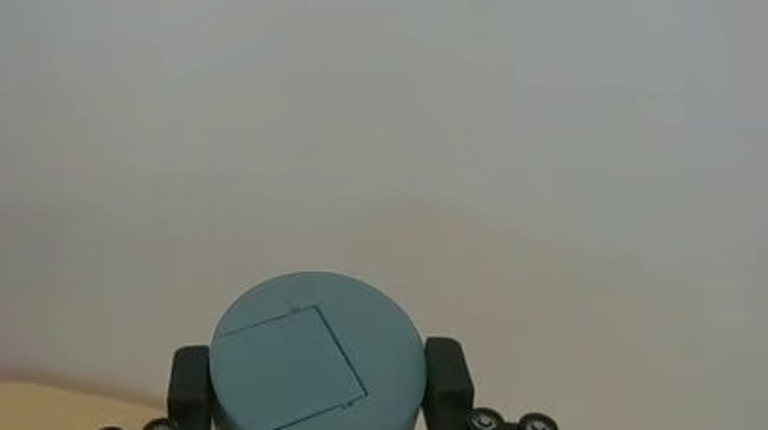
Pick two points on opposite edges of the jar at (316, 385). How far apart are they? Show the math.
Physical span ~ 4.7 cm
Endpoints: (214, 385), (425, 385)
Span in the image = 425 - 214 = 211 px
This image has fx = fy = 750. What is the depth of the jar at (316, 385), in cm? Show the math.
Depth = focal length * physical span / span in the image = 750 * 4.7 / 211 = 16.7 cm
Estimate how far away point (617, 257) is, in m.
0.27
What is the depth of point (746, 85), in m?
0.23
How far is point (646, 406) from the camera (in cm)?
30.0
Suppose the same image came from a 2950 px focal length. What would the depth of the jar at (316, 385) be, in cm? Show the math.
Depth = focal length * physical span / span in the image = 2950 * 4.7 / 211 = 65.7 cm
